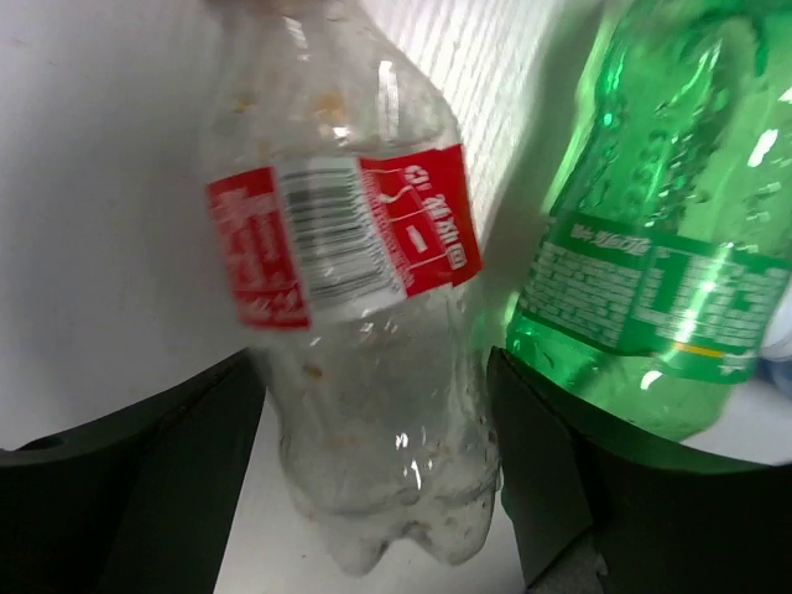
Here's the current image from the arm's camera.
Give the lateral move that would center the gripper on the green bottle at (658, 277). 6.4 centimeters right or so.
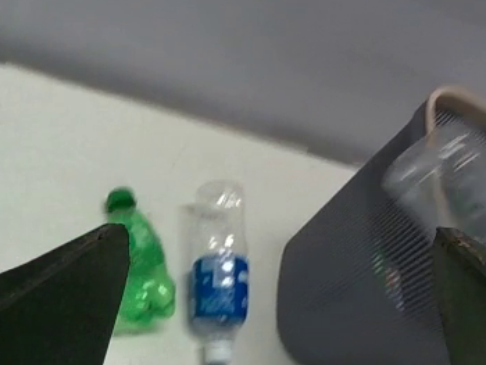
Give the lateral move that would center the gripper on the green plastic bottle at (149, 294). 14.5 centimeters left or so.
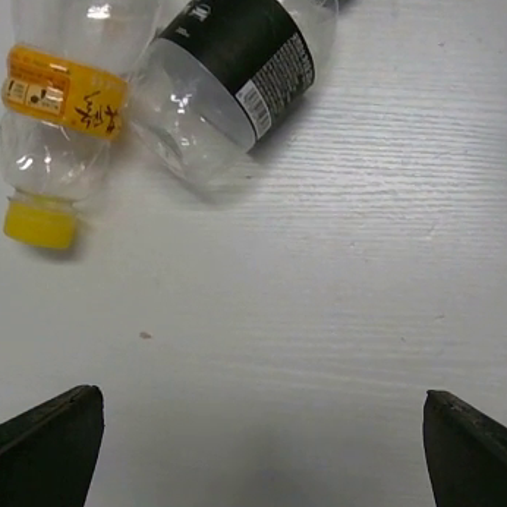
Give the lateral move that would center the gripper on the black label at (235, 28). 1.5 centimeters left or so.
